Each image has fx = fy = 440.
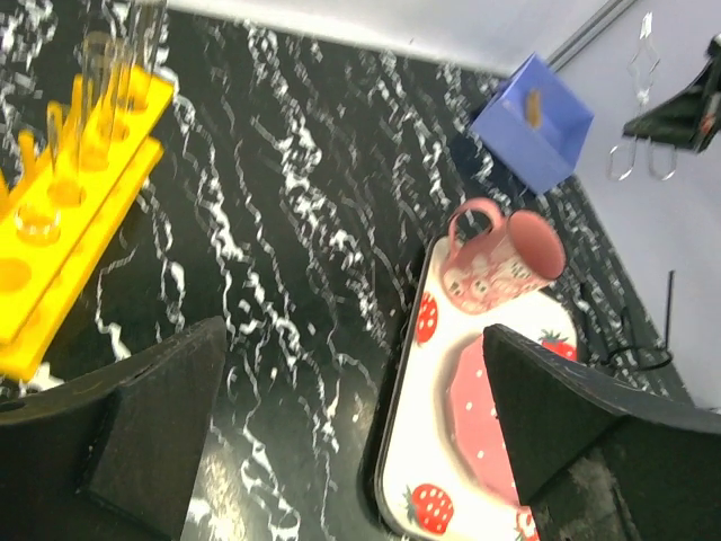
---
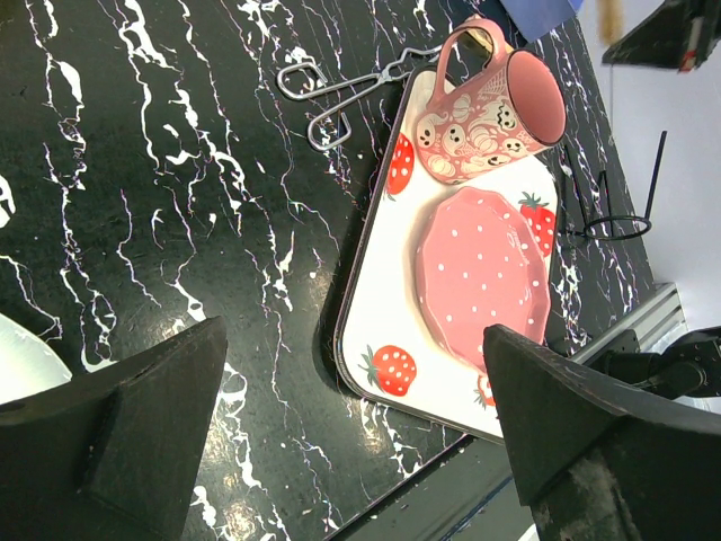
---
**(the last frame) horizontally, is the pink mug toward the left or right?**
right

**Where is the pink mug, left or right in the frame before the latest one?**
right

